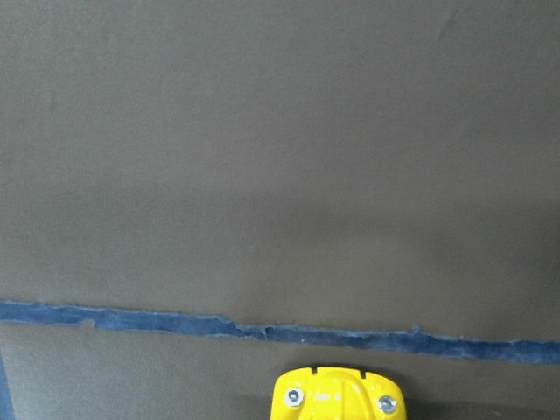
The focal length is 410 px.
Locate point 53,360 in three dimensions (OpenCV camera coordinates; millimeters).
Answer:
(-92, 61, 165)

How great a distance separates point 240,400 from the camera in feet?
0.536

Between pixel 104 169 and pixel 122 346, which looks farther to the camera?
pixel 122 346

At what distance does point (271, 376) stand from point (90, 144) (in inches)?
4.26

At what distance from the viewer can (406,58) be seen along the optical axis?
0.122m

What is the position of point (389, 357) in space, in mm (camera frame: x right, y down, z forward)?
(41, 54, 152)

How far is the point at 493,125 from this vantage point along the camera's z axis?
125mm

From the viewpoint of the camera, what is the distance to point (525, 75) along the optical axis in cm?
12.0

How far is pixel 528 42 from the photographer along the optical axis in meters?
0.118

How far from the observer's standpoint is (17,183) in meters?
0.144

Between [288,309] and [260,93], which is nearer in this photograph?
[260,93]

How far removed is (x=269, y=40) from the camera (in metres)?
0.123

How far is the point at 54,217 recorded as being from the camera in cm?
14.7

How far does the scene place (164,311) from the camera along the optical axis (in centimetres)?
15.4

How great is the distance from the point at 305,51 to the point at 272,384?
0.122 metres

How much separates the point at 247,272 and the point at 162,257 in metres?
0.031

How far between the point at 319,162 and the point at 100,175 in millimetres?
75

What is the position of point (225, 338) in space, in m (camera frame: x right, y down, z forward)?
(-0.021, 0.048, 0.155)

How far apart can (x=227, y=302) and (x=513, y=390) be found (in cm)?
11.2

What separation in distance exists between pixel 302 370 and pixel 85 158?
10.7cm
